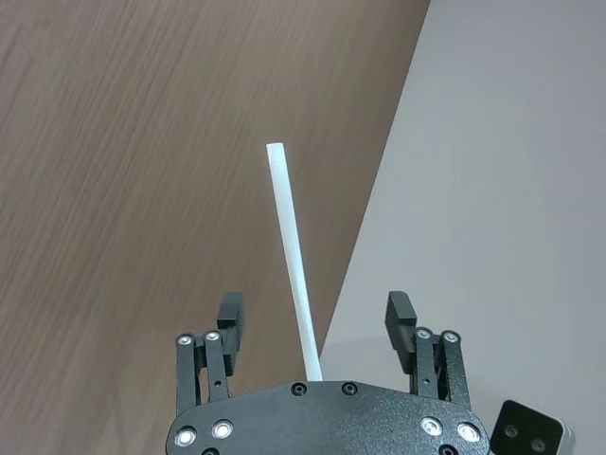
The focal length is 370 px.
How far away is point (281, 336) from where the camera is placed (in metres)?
0.587

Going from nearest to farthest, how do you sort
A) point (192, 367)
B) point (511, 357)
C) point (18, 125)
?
1. point (192, 367)
2. point (18, 125)
3. point (511, 357)

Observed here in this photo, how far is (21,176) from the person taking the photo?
22.8 cm

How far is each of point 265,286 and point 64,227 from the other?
28.4 centimetres

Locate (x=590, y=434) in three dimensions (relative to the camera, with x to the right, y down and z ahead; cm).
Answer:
(31.7, 22.6, 40.7)

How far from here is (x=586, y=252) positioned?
1.468 feet

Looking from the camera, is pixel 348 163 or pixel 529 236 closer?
pixel 529 236

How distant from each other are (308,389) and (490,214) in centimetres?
48.5

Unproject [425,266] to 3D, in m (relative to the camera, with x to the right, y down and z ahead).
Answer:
(0.198, 0.060, 0.597)

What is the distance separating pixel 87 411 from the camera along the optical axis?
31.3cm

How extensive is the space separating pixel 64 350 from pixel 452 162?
0.555 m

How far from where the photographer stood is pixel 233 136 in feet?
1.244

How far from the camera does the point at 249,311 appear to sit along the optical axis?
0.488 metres

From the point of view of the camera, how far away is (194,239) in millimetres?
369

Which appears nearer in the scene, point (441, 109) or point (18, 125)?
point (18, 125)

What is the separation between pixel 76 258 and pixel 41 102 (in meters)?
0.108

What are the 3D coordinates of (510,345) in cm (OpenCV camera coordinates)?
(26.9, 15.0, 47.6)

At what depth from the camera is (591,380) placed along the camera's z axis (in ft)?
1.372

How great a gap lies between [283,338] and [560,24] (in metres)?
0.609

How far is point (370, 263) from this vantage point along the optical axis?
661 millimetres

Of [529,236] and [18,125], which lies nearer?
[18,125]

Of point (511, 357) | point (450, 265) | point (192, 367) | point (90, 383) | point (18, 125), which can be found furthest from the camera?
point (450, 265)

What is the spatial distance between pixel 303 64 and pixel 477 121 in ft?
0.973
